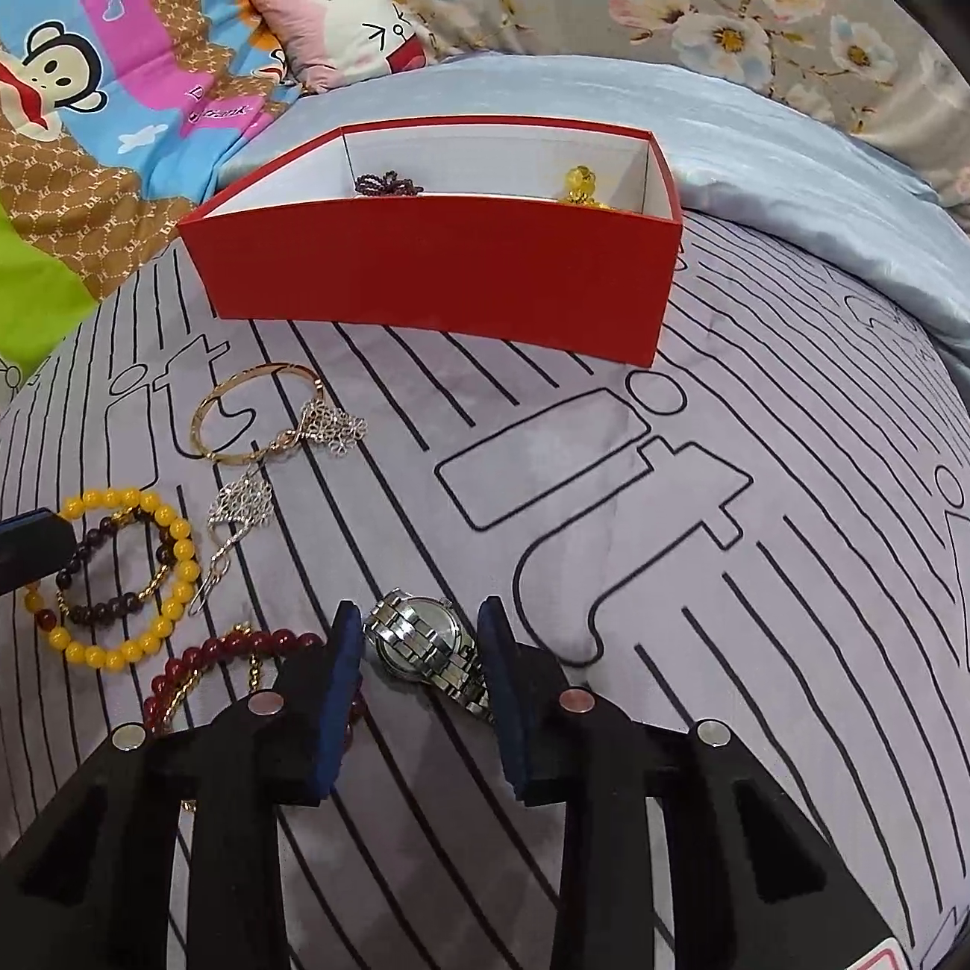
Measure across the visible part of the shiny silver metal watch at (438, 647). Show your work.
True size ≈ 2.1 cm
Endpoints: (421, 683), (456, 614)
Apparent size = sqrt((456 - 421)^2 + (683 - 614)^2) = 77 px
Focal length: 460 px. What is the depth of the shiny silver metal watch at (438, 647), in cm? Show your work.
Depth = focal length * true size / apparent size = 460 * 2.1 / 77 = 12.5 cm
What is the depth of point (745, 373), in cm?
15.8
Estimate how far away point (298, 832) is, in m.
0.101
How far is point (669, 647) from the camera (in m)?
0.113
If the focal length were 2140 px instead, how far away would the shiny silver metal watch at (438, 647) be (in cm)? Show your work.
Depth = focal length * true size / apparent size = 2140 * 2.1 / 77 = 58.4 cm
